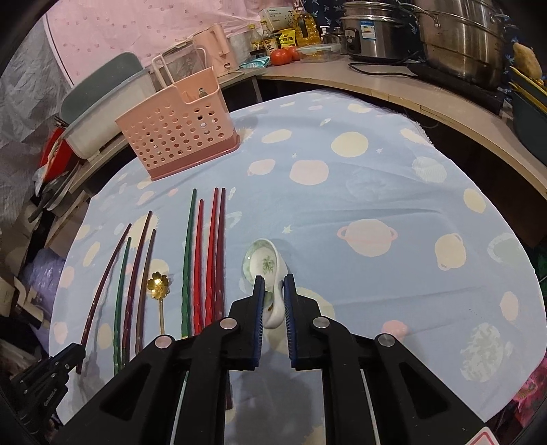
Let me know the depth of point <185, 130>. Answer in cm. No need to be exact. 29 cm
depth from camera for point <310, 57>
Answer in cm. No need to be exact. 60 cm
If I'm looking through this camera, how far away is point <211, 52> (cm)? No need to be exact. 60 cm
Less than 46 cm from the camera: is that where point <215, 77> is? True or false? True
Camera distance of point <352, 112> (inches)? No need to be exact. 13 in
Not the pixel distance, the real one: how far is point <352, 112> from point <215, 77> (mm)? 249 mm
